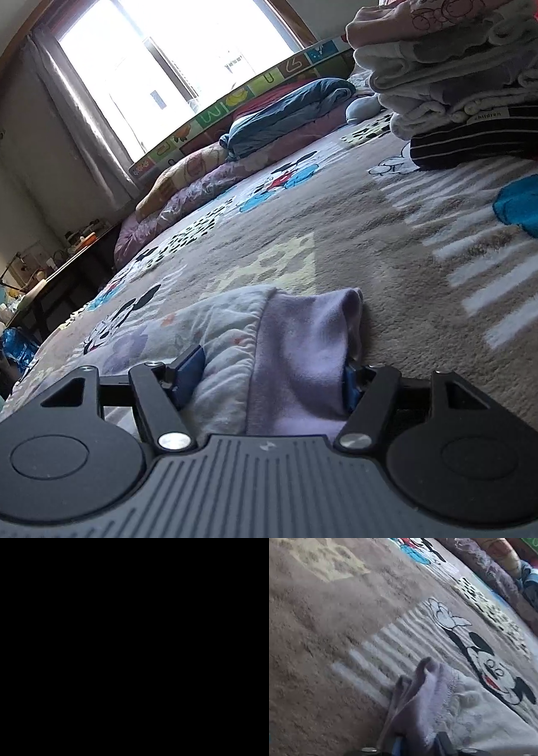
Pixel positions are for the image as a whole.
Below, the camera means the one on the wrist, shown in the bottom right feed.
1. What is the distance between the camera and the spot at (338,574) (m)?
0.300 m.
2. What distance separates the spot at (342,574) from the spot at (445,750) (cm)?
24.9 cm.
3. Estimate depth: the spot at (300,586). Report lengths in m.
0.230 m.
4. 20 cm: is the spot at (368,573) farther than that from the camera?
Yes.
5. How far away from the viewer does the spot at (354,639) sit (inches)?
8.8 in.
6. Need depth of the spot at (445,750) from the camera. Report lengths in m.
0.113 m.
